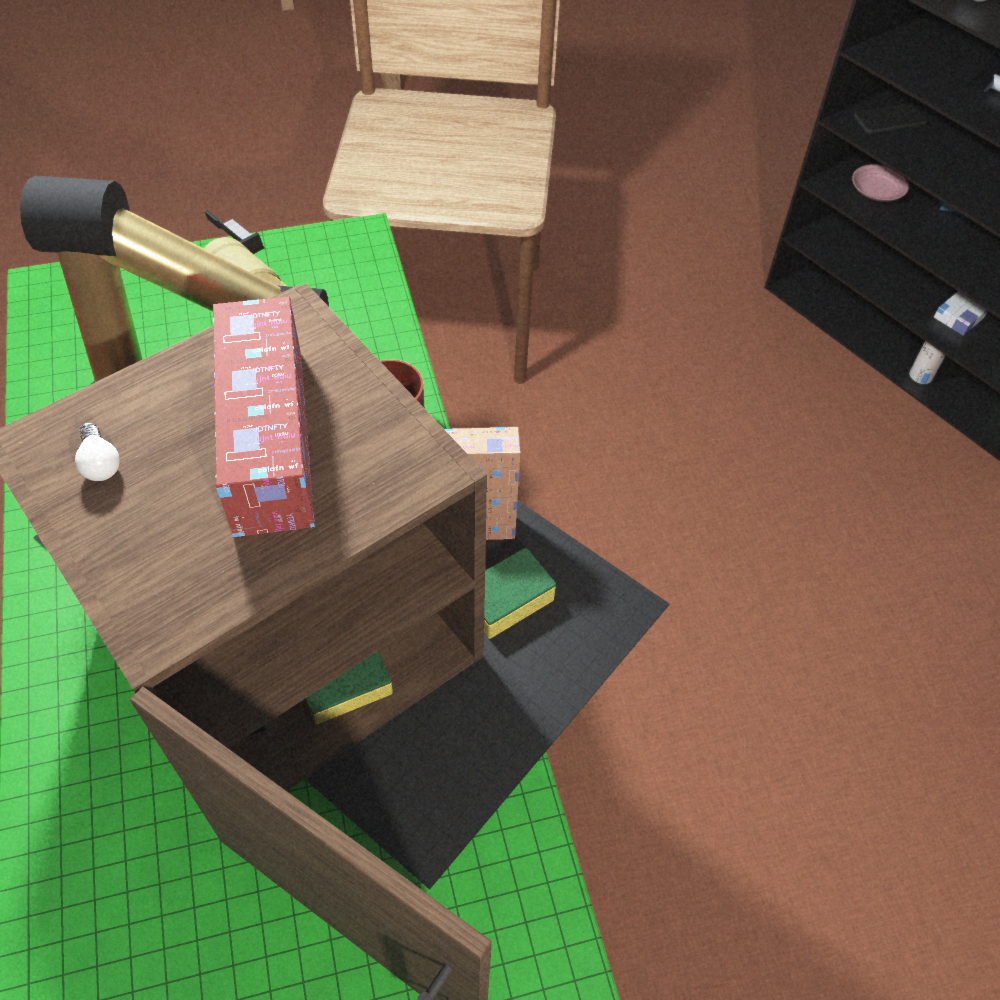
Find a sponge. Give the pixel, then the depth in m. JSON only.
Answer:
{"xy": [515, 591], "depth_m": 1.230}

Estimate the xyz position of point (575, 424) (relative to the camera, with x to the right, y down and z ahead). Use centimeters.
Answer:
(16.9, -16.9, 231.9)

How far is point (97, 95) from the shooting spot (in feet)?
9.797

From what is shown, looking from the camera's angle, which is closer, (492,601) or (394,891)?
(394,891)

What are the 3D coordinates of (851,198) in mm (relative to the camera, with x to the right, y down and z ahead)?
(776, -666, 2291)

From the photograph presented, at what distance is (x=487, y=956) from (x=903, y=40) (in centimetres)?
202.1

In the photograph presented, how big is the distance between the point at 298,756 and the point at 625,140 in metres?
2.275

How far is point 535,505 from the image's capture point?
2.189 m

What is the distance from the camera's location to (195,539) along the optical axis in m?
0.884

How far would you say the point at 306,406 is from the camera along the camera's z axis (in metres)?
0.972

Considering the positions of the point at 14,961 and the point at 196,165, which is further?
the point at 196,165

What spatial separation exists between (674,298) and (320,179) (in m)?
1.011

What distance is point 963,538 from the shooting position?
2164 mm

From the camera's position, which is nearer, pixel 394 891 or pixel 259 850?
pixel 394 891

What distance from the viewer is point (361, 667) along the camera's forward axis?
3.805 ft

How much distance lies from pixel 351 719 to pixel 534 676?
0.216 metres

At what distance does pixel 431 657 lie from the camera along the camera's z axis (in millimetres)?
1207

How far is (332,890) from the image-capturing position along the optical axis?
34.28 inches
